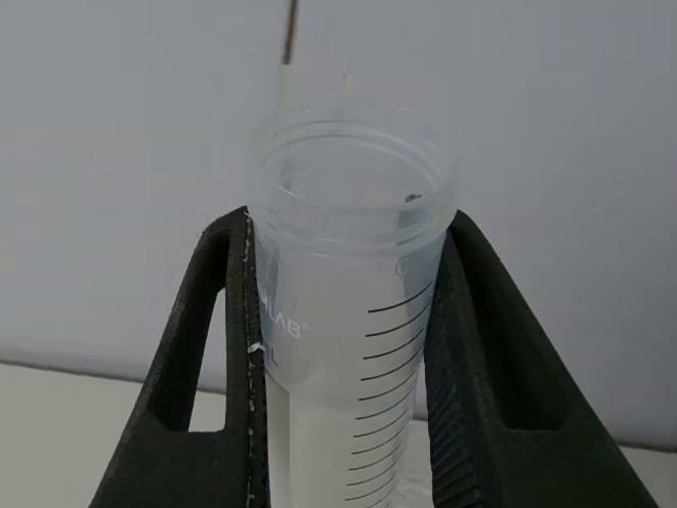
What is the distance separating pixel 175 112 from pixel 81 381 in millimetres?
247

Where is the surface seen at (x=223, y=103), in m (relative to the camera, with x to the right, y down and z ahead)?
(-0.066, -0.085, 0.375)

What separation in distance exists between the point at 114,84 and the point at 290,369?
0.27 m

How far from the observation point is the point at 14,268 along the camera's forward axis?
0.46 m

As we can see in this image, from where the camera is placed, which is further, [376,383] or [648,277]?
[648,277]

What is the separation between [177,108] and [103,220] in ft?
0.34

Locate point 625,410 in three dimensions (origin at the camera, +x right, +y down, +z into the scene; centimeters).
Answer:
(22.5, 12.4, 54.6)

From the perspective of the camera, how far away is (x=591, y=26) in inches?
13.74

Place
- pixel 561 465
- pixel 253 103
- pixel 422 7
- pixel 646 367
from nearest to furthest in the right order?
1. pixel 561 465
2. pixel 422 7
3. pixel 253 103
4. pixel 646 367

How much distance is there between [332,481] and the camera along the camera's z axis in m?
0.17

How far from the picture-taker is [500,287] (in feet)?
0.46

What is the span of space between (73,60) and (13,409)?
27.2 cm

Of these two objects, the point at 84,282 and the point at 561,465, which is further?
the point at 84,282

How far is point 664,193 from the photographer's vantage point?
416mm

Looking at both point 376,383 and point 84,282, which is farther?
point 84,282

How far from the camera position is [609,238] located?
0.44 meters

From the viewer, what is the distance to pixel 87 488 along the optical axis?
0.44 m

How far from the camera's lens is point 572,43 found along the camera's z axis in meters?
0.35

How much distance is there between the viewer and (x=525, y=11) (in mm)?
344

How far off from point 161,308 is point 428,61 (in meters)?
0.26

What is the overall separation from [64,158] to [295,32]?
6.44 inches

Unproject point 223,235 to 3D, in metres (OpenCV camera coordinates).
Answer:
(-0.028, -0.005, 0.159)

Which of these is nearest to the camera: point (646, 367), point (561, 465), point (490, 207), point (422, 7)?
point (561, 465)
